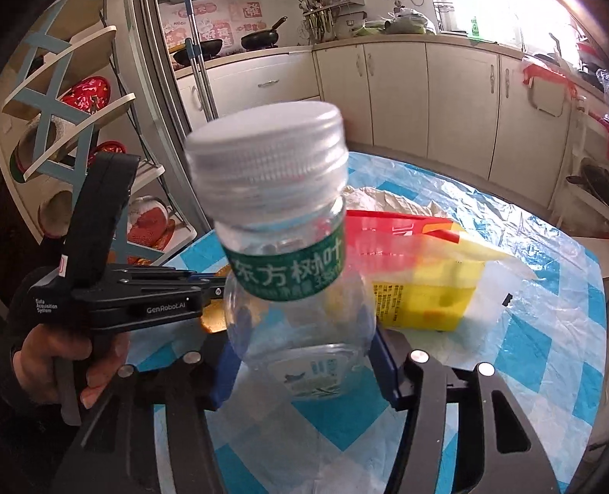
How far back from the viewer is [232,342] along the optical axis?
85mm

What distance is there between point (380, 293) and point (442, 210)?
0.161 meters

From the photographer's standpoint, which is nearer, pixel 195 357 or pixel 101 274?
pixel 195 357

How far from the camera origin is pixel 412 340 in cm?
15.6

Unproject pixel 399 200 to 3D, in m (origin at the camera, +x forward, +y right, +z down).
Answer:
(0.244, 0.104, -0.052)

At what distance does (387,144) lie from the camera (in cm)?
126.7

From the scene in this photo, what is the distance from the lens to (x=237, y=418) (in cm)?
13.0

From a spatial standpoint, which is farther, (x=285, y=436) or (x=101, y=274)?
(x=285, y=436)

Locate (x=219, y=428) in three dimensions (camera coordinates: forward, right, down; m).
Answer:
(0.124, -0.061, 0.129)

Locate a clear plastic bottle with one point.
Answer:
(293, 265)

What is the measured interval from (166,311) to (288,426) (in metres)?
0.106

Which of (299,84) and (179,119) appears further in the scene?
(299,84)

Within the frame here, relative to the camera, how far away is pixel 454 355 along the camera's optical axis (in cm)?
13.6

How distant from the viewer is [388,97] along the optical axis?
1.053m

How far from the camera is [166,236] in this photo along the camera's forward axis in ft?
1.620

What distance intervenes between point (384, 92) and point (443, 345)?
1.338 metres

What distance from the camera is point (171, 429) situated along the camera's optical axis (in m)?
0.041

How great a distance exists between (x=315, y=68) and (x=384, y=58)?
19.79 inches
